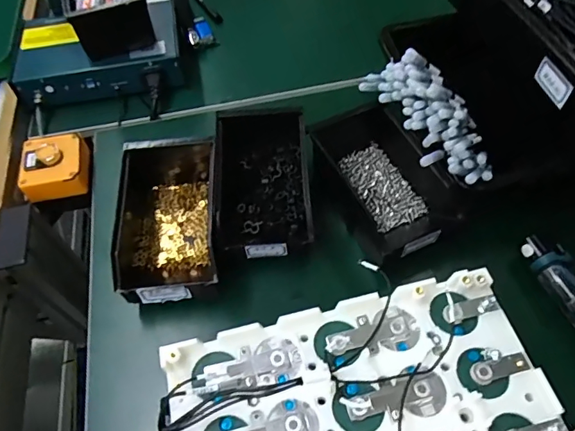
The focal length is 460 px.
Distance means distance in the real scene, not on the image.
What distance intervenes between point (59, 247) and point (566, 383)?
1.948 ft

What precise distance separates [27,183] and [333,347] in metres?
0.437

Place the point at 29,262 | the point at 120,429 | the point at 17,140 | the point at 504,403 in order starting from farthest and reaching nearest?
1. the point at 17,140
2. the point at 29,262
3. the point at 120,429
4. the point at 504,403

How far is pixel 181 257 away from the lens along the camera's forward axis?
515 mm

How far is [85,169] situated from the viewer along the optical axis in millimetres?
577

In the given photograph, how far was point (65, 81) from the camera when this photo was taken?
0.640 meters

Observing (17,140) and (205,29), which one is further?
(205,29)

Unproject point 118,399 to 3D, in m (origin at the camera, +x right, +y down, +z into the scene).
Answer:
(-0.165, 0.179, 0.450)

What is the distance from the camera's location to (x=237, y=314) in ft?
1.580

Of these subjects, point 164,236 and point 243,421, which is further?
point 164,236

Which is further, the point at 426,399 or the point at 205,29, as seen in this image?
the point at 205,29

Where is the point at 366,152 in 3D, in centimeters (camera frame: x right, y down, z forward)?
(9.9, -7.8, 58.0)

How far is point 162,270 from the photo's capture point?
51.2cm

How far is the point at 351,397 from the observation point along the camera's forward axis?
293mm

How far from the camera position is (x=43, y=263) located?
1.750 ft

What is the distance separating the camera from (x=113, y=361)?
0.463 metres

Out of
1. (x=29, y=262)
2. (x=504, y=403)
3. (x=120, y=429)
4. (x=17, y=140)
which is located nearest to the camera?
(x=504, y=403)

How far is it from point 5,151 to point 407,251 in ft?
1.681

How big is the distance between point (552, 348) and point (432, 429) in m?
0.259

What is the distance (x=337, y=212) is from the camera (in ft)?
1.753

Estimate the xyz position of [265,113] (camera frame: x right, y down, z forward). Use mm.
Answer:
(-26, -122, 553)

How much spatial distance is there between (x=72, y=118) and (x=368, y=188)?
17.14 inches

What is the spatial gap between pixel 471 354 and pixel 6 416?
0.453 m
